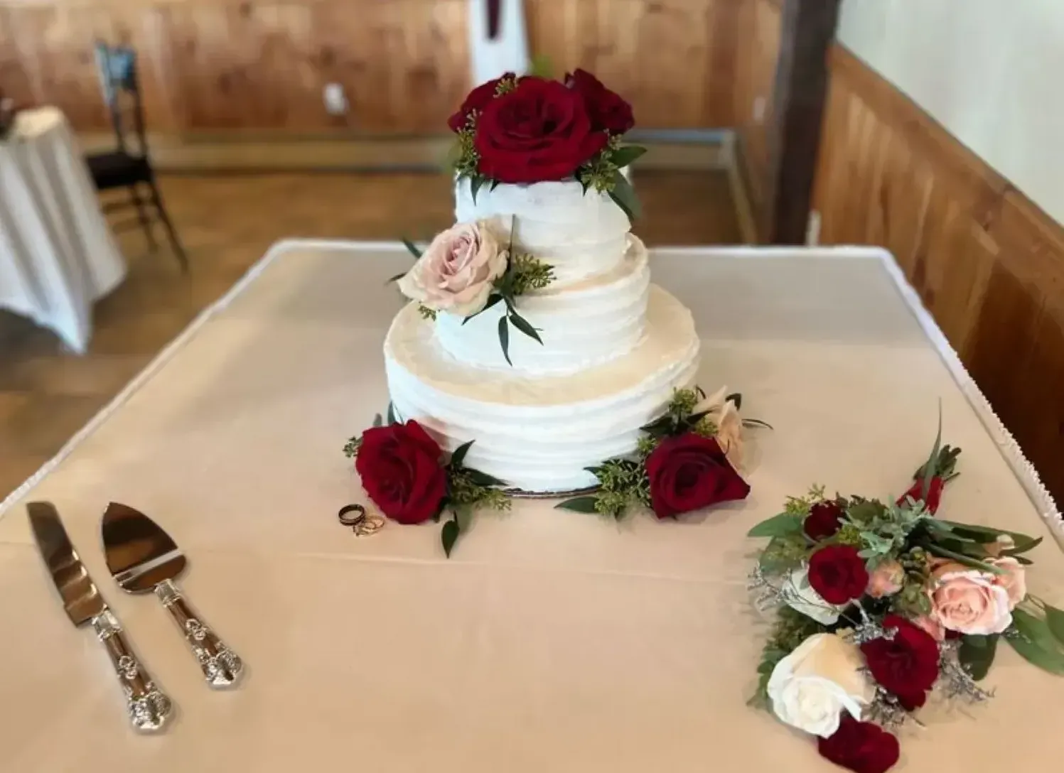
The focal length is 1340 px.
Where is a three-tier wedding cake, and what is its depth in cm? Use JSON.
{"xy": [537, 295], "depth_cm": 112.5}
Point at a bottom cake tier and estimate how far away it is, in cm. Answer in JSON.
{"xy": [541, 406], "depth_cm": 111.2}
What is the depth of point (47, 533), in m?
1.14
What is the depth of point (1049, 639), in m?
0.99
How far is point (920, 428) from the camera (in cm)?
124.9
